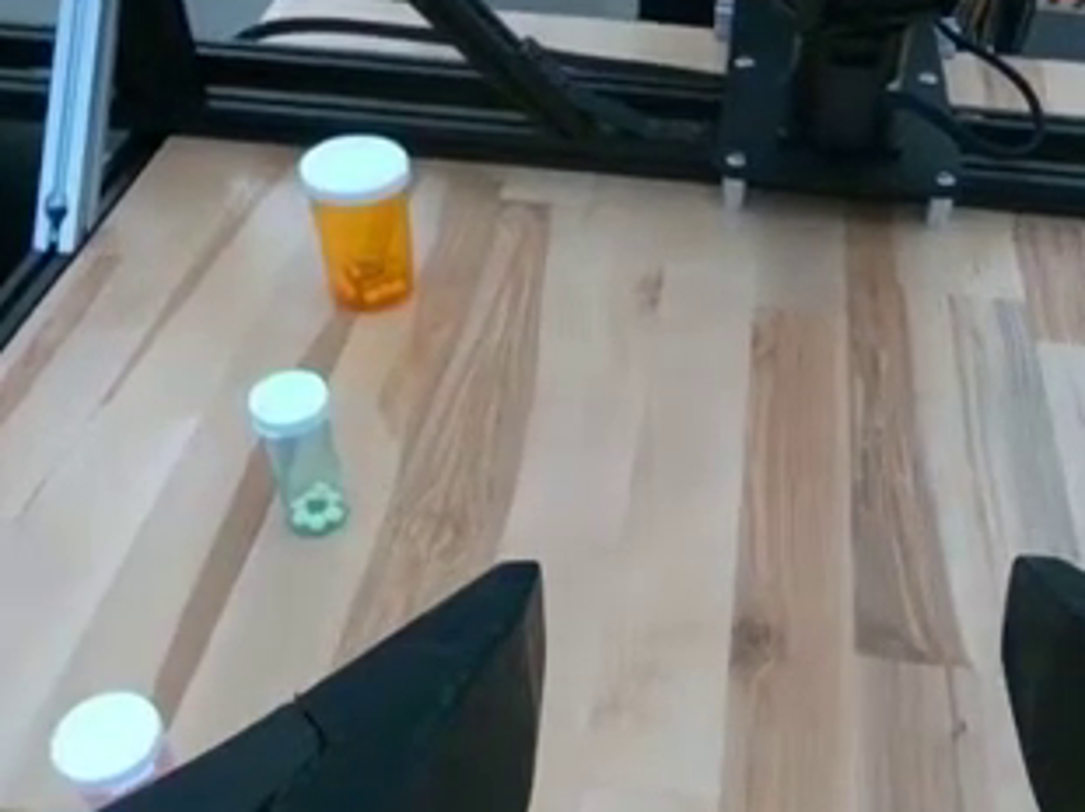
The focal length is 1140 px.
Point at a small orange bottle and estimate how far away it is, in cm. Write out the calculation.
Pixel: (358, 176)
Opposite edges: (355, 138), (355, 309)
Span in the image = 309 − 138 = 171 px
True span ≈ 7.6 cm
Depth = focal length × true span / span in the image = 1140 × 7.6 / 171 = 50.7 cm
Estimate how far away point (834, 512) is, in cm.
44.5
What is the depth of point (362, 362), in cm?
49.3
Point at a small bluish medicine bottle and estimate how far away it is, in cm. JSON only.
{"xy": [288, 404], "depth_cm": 38.6}
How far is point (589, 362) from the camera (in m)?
0.501
